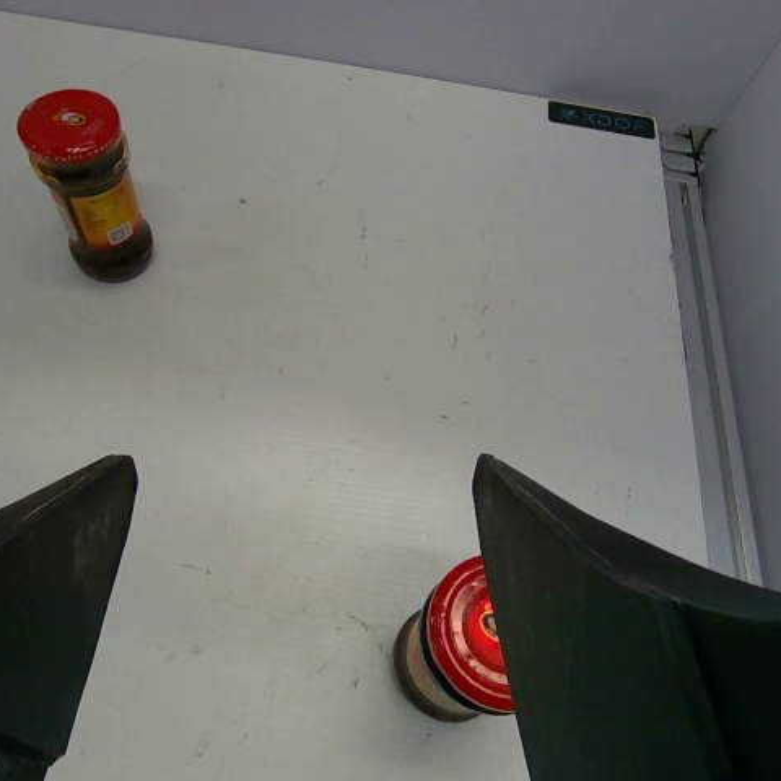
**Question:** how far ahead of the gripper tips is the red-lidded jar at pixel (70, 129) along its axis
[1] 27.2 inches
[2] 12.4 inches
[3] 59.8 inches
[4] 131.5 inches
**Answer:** 2

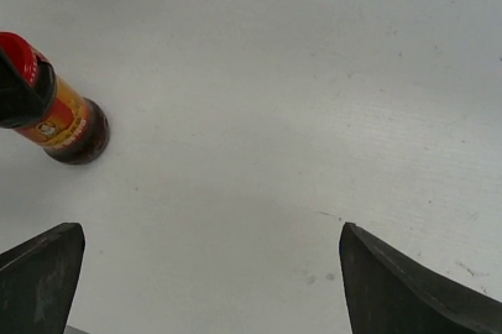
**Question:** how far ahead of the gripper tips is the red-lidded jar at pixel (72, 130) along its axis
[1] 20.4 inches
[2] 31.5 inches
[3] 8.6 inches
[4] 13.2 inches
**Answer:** 3

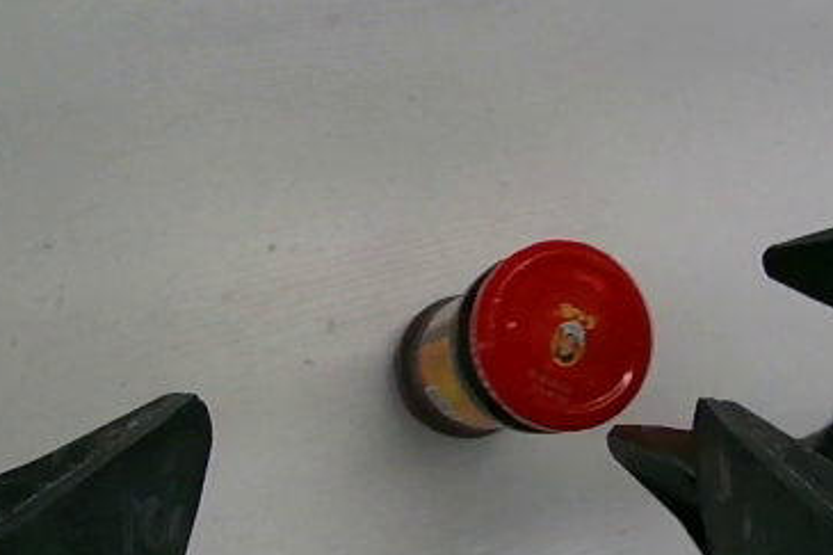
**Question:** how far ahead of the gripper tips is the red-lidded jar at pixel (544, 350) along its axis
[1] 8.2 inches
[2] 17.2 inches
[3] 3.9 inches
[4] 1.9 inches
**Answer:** 3

